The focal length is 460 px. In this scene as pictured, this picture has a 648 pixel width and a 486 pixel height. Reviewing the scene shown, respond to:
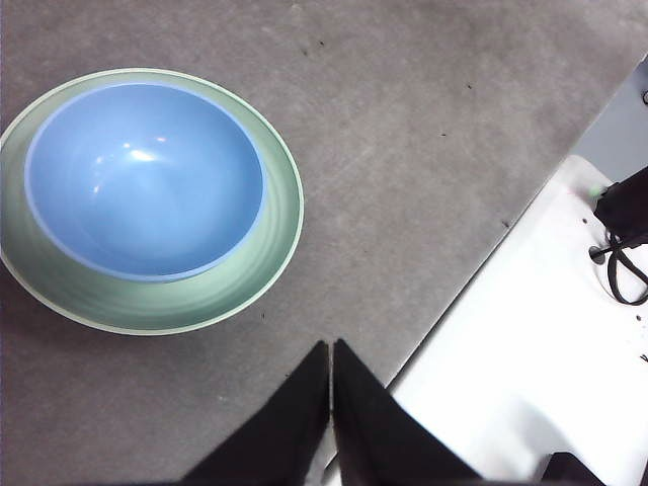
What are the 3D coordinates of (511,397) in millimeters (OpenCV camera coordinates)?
(143, 122, 366)

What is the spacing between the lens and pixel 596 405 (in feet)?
1.28

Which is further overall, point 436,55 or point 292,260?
point 436,55

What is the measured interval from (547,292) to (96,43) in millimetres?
436

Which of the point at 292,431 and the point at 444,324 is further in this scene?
the point at 444,324

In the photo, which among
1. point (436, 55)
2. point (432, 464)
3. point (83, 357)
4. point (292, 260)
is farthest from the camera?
point (436, 55)

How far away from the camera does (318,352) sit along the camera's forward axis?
0.12 meters

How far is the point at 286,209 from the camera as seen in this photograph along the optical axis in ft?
1.13

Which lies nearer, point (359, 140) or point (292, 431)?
point (292, 431)

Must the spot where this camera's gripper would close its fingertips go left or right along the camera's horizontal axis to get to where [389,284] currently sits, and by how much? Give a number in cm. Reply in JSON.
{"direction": "right", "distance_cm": 4.5}

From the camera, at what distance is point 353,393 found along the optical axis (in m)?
0.09

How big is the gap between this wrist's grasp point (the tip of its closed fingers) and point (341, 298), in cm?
22.9

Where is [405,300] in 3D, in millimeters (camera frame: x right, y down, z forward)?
(59, 45, 367)

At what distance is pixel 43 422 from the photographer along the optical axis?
262mm

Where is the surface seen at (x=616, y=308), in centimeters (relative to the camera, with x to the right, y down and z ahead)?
(27.0, 6.2, 43.9)

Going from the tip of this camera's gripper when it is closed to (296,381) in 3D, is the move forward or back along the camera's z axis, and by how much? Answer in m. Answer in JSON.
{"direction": "back", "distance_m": 0.025}

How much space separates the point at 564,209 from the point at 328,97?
262 mm

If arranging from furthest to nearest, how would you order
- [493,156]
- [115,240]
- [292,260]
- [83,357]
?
[493,156], [292,260], [115,240], [83,357]

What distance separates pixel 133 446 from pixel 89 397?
3.9 cm

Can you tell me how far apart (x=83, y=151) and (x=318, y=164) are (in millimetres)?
175

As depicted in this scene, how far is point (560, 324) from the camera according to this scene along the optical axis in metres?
0.41

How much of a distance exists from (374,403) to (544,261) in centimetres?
39.3

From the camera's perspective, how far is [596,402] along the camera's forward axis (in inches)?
15.40

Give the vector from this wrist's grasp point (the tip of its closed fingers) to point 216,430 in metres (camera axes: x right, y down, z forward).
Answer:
(-0.073, 0.088, 0.166)

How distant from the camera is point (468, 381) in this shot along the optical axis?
0.36m

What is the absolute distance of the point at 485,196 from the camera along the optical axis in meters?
0.44

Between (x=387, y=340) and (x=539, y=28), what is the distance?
1.517ft
